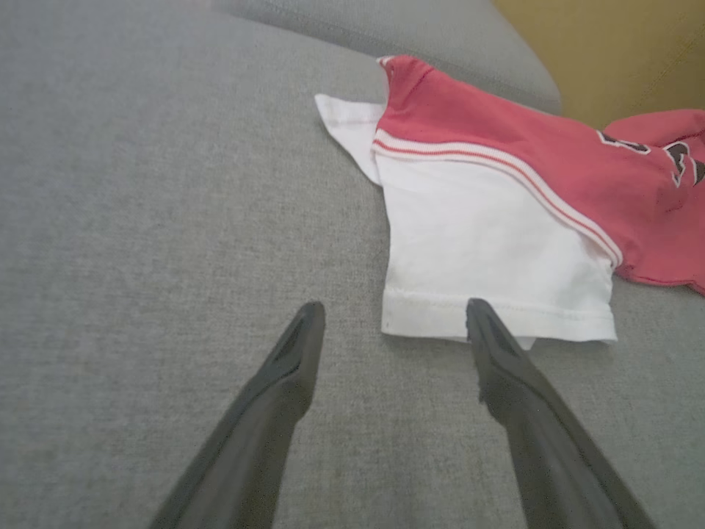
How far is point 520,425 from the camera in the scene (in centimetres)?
6.7

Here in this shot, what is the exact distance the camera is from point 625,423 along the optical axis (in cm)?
14.2

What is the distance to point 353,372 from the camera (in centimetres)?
12.8

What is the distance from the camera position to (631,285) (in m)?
0.196

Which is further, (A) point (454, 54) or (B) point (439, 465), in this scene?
(A) point (454, 54)

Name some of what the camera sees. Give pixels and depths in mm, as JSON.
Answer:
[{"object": "white hem", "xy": [554, 319], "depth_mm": 147}]

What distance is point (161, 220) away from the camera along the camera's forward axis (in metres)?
0.147

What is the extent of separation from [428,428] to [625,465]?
3.60 inches

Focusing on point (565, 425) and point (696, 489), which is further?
point (696, 489)

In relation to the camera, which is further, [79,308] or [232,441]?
[79,308]

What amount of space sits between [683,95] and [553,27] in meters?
0.308

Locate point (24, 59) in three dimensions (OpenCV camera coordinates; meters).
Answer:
(-0.163, -0.102, 0.191)

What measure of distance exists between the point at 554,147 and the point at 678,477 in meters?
0.183

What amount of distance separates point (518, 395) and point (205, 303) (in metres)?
0.106

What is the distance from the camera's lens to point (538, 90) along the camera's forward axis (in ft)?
1.829

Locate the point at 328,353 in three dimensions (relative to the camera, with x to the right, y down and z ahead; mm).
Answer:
(-8, 32, 130)

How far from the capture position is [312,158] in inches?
7.54

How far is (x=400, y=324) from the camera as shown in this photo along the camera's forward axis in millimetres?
133
